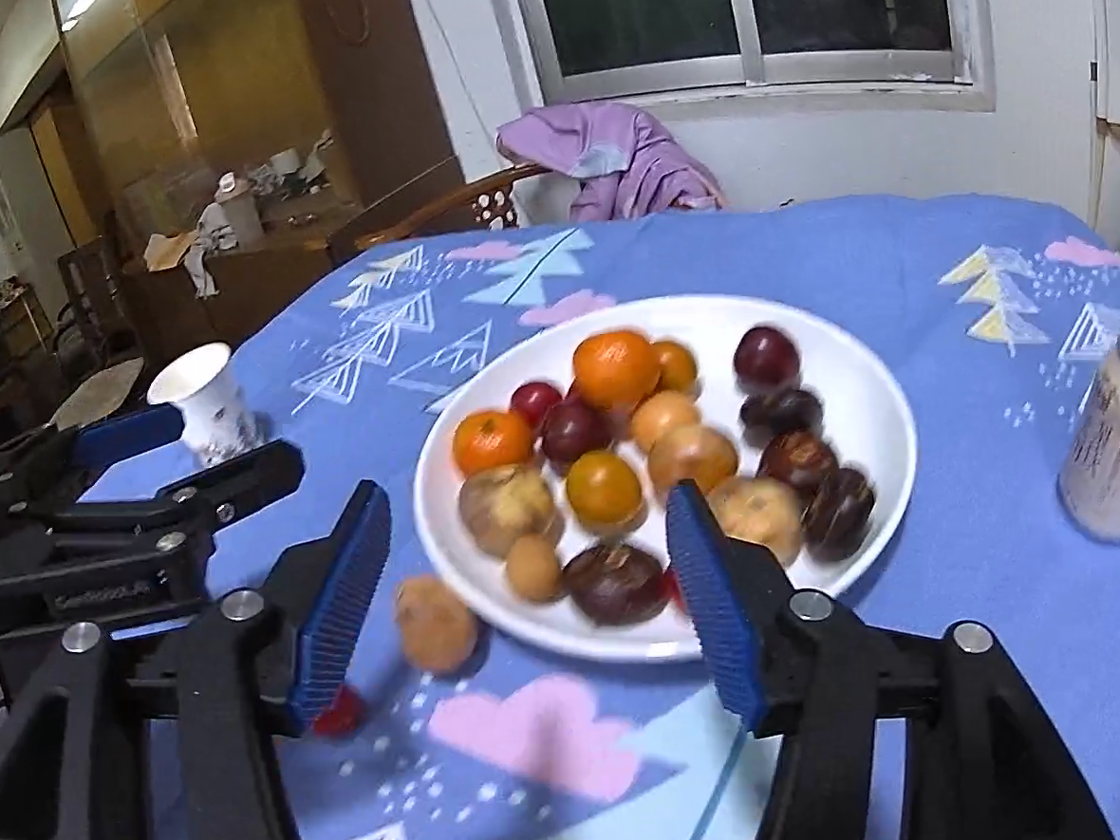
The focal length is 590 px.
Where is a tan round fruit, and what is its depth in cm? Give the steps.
Location: (693, 452)
Edges: (648, 463), (738, 456)
Apparent size = √((738 - 648)² + (463 - 456)²) = 90 px
True size ≈ 4.2 cm
Distance from the camera = focal length · true size / apparent size = 590 · 4.2 / 90 = 27.5 cm
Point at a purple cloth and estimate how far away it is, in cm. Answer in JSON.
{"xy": [629, 169], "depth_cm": 106.3}
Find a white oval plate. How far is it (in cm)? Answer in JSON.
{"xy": [867, 418], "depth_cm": 27.0}
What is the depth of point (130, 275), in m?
1.53
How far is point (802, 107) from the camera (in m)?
1.14
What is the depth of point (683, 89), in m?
1.34
